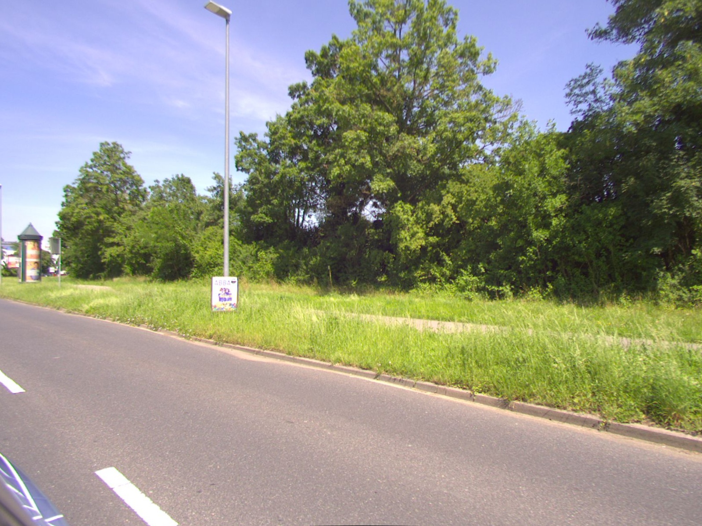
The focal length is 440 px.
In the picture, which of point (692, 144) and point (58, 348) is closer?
point (58, 348)

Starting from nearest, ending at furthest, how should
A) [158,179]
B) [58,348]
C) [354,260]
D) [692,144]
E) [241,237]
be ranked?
1. [58,348]
2. [692,144]
3. [354,260]
4. [241,237]
5. [158,179]

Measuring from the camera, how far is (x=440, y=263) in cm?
2222

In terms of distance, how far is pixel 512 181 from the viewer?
60.9ft

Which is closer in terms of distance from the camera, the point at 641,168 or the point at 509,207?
the point at 641,168

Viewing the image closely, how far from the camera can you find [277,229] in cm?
4112

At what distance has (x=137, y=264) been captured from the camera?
51.7m

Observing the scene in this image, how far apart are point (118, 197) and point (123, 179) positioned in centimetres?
384

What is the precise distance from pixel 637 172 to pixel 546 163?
3.83m

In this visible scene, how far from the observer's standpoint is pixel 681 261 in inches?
566

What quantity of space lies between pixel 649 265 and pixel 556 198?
3.95m

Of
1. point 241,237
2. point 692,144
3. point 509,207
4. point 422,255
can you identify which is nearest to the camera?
point 692,144

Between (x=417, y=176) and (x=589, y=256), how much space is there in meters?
12.3

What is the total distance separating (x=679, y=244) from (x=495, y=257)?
22.2ft

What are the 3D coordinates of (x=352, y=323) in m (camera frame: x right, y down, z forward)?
(0.03, 1.18, 8.78)

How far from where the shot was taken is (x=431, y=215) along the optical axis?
21.8 m

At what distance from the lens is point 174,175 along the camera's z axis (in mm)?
55952

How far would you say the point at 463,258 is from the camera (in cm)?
2039

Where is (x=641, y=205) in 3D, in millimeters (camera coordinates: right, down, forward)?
(10136, -1938, 14902)

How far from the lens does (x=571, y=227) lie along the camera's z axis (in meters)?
16.3

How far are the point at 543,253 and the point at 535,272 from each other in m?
0.84

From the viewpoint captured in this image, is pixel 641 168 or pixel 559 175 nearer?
pixel 641 168

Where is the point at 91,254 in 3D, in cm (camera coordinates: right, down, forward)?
(-3523, -110, 6071)
